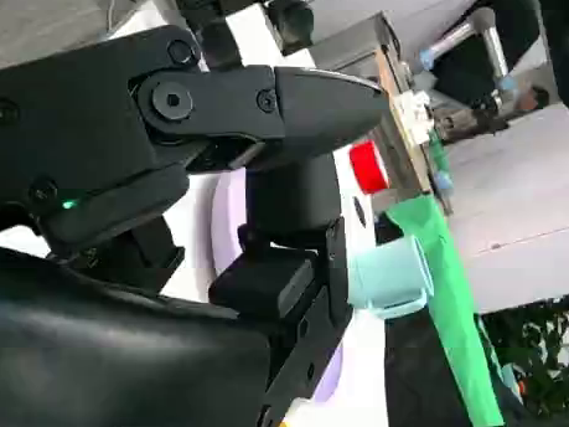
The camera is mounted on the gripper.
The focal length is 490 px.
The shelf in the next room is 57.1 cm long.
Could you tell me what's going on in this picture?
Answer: A black robotic gripper is seen close up over a white surface with a pale blue mug, a round purple item and a red object, with a strip of green material and another robot arm further back.
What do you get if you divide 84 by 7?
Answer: 12
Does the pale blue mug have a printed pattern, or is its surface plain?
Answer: Plain, no visible pattern
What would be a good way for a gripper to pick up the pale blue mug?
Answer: Grip it gently by the handle or across its sides, keeping it steady so it doesn't slip.
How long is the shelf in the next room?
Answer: The shelf in the next room is 57.1 cm long.
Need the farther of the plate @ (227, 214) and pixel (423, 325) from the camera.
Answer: pixel (423, 325)
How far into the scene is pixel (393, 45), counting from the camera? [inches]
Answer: 96.5 in
